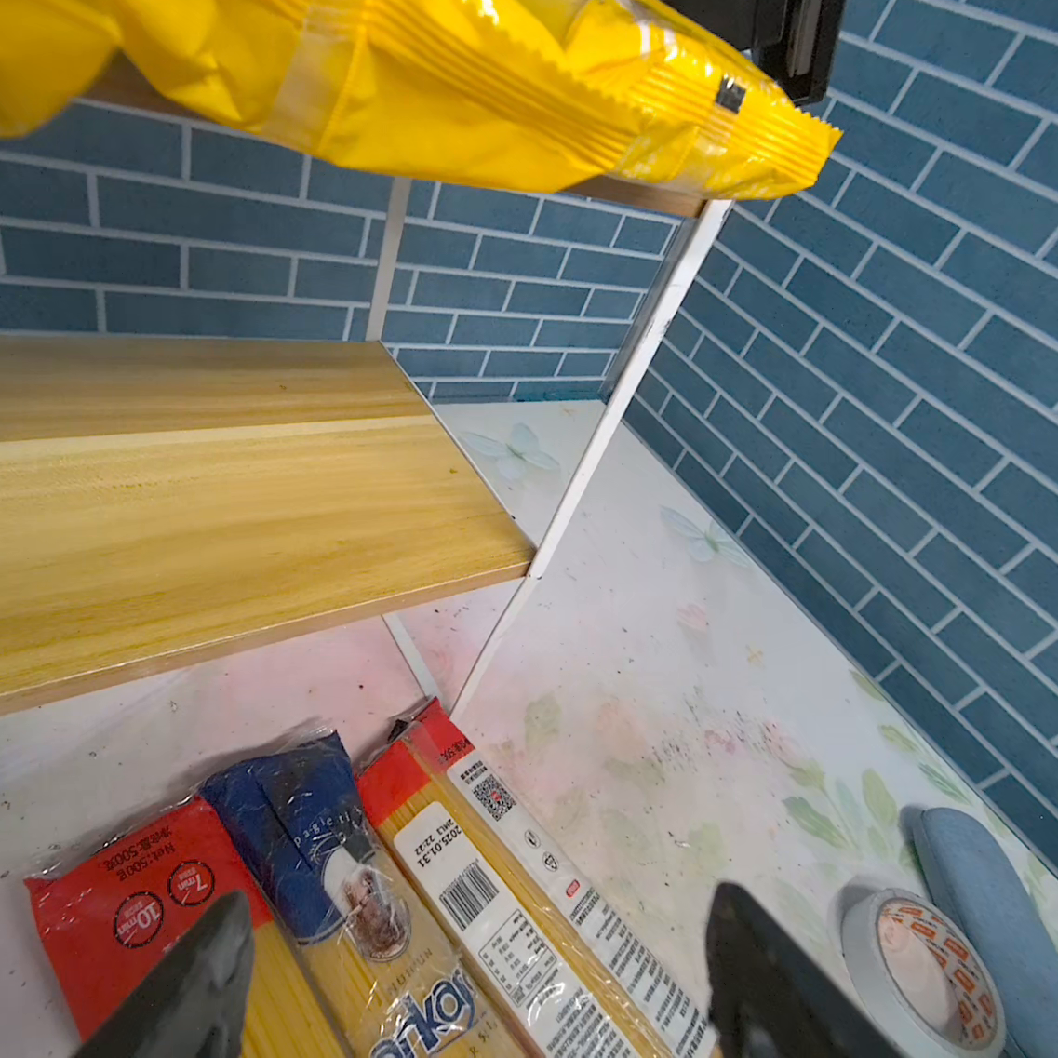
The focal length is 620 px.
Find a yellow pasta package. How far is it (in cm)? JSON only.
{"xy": [595, 997], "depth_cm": 31.9}
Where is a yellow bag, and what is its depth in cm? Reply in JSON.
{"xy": [471, 63], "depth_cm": 11.5}
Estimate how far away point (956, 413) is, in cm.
58.7
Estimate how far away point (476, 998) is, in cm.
30.3
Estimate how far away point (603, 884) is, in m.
0.39
